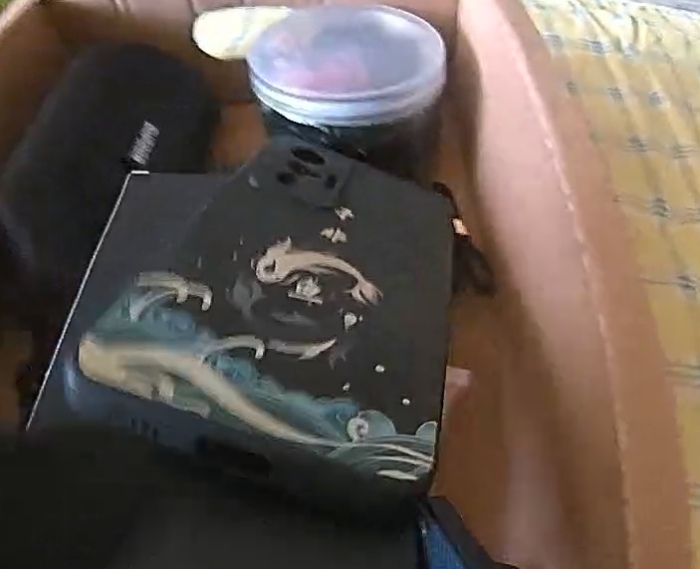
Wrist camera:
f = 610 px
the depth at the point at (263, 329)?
12.7 cm

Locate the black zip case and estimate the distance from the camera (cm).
(99, 147), 22.3 cm

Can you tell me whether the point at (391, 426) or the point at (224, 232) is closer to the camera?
The point at (391, 426)

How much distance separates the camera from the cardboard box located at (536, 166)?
17.5 cm

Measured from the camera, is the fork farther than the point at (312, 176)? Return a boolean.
I don't see any fork in this image.

